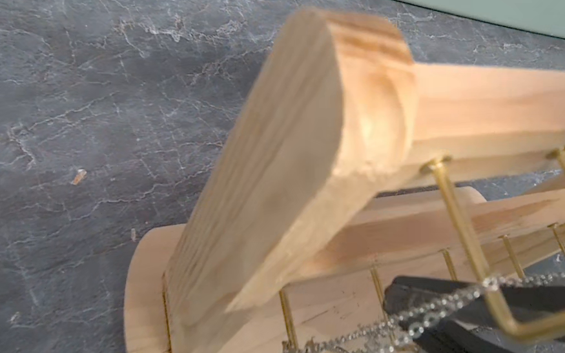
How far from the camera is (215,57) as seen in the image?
0.965 ft

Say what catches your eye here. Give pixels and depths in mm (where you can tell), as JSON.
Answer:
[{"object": "jewelry display stand", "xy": [309, 162], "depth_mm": 62}, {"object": "necklace", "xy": [339, 346]}]

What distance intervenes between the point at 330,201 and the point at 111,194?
196 millimetres

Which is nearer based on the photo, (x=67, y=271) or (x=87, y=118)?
(x=67, y=271)

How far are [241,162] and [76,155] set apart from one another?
0.18 metres

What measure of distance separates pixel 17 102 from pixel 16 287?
0.296 feet

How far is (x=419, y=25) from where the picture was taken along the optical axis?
38.9 cm

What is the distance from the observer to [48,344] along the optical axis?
0.659 ft

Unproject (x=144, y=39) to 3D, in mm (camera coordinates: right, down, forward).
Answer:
(-85, -81, 282)

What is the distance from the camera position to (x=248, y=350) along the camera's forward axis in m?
0.21

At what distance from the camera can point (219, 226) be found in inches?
4.34

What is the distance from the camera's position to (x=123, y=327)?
21.2 centimetres

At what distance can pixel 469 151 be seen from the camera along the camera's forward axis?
0.257 feet

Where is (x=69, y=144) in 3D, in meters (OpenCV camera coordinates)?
(-0.109, -0.016, 0.239)

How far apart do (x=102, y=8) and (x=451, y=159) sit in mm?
265

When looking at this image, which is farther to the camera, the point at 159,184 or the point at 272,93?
the point at 159,184

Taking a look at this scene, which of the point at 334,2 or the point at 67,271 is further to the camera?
the point at 334,2

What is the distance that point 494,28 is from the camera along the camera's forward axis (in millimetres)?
433
